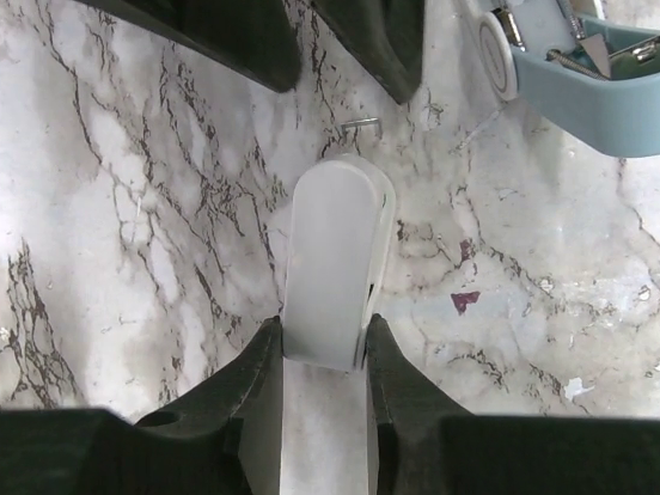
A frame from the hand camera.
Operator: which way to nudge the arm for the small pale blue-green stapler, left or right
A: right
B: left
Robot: A
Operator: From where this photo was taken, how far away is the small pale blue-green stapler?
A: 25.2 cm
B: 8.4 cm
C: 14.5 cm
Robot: B
